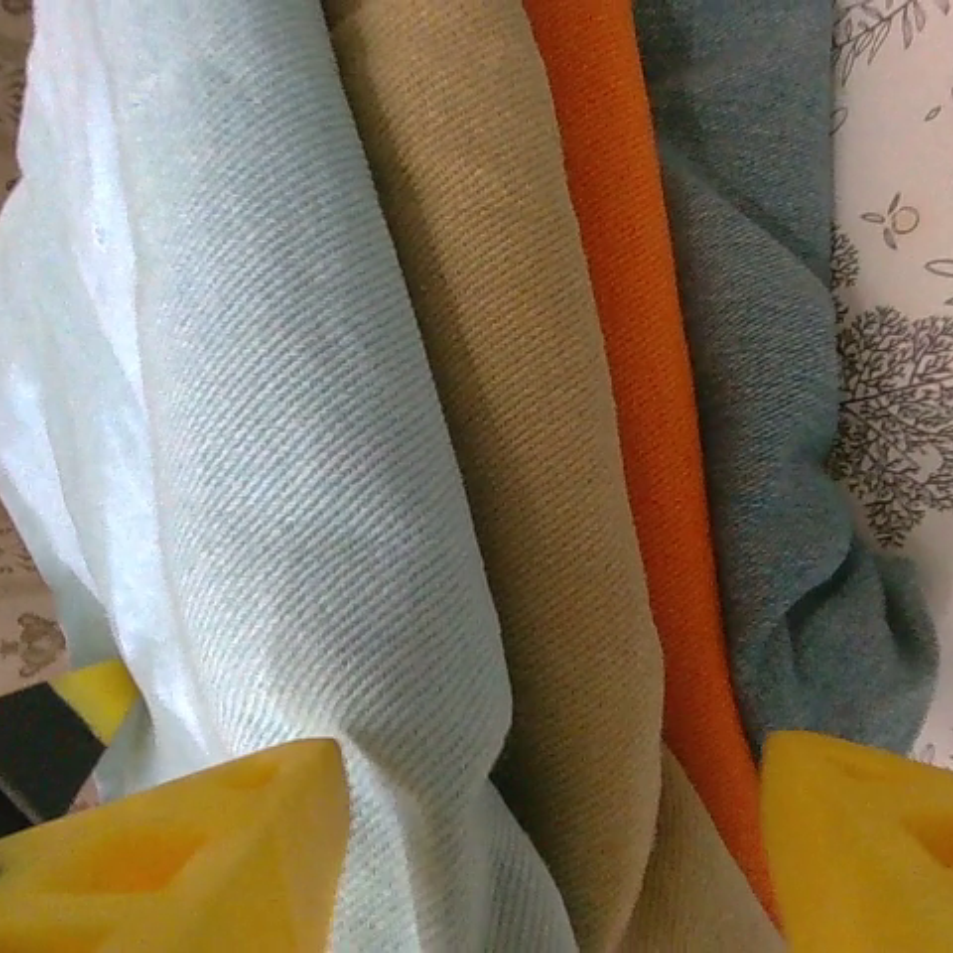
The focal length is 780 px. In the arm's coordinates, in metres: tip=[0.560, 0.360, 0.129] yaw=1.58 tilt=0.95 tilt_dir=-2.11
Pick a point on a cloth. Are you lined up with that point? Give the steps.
Cloth: at (828, 630)
Where the gripper would land if it went straight down: (866, 664)
Gap right in the image ~ -0.006 m
Gap up in the image ~ 0.006 m
Image right, in the arm's axes = (cos(yaw), sin(yaw)) = (cos(1.58), sin(1.58)) = (-0.009, 1.000)
Image up, in the arm's axes = (-sin(yaw), cos(yaw)) = (-1.000, -0.009)
Move = gap right * image right + gap up * image up = -0.006 * (-0.009, 1.000) + 0.006 * (-1.000, -0.009) = (-0.006, -0.006) m
Goal = tip + move = (0.560, 0.360) + (-0.006, -0.006) = (0.554, 0.354) m
Distance to move = sqrt((-0.006)**2 + (-0.006)**2) = 0.008 m
Lined up (within 0.02 m)? 0.008 < 0.02, so yes
